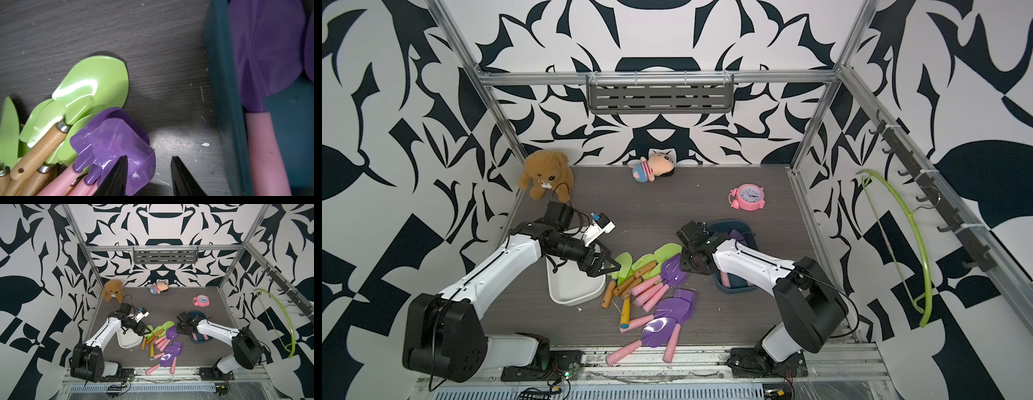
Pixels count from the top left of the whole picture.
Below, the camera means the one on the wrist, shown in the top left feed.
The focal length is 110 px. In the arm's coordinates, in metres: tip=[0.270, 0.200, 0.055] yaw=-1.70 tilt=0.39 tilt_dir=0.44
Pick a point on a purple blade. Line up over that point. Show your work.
Purple blade: at (118, 135)
Going straight down, the gripper lands at: (153, 158)
Offset right in the image ≈ -0.033 m
Offset up in the image ≈ 0.017 m
Image right, in the arm's axes = (cos(yaw), sin(yaw)) = (cos(-1.70), sin(-1.70)) = (-0.129, -0.992)
Image up, in the arm's axes = (-sin(yaw), cos(yaw)) = (0.992, -0.129)
Move = offset right · image right + offset up · image up = -0.033 · (-0.129, -0.992) + 0.017 · (0.992, -0.129) = (0.021, 0.031) m
New position = tip + move = (0.270, 0.200) + (0.021, 0.031) = (0.291, 0.231) m
Length of the move = √(0.021² + 0.031²) = 0.037 m
Lined up before the move (within 0.02 m)? 0.037 ≥ 0.02, so no
